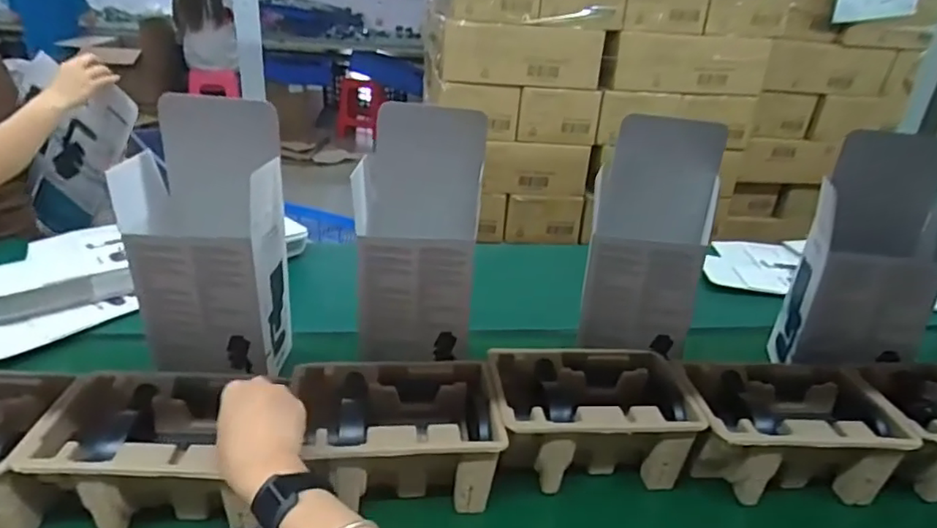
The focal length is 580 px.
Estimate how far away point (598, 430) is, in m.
0.648
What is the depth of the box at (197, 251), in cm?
75.8
